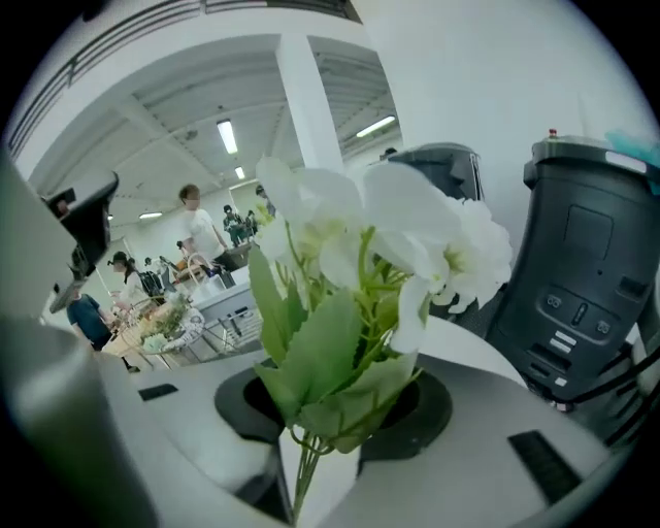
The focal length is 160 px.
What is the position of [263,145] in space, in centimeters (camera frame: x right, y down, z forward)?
(-170.7, -295.8, 311.3)

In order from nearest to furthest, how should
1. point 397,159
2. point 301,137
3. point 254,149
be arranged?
point 397,159
point 301,137
point 254,149

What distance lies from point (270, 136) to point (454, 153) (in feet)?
12.666

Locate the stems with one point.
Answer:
(302, 469)

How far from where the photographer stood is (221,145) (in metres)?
2.308

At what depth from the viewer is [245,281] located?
1088mm

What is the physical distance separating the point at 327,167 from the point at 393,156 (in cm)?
53.5

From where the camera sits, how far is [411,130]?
1.074 metres

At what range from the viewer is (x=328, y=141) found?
93.0 cm

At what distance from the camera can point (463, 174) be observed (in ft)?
1.606

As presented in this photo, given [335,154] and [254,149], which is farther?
[254,149]

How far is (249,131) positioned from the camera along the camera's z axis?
2247 millimetres

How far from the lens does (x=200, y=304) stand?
3.085ft

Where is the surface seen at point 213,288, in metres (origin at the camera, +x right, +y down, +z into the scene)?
(-0.919, 0.177, 1.033)

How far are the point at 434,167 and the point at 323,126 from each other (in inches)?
32.72

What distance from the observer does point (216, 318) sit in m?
1.023

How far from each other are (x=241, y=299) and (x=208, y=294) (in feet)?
0.922

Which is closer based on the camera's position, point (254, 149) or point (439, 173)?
point (439, 173)
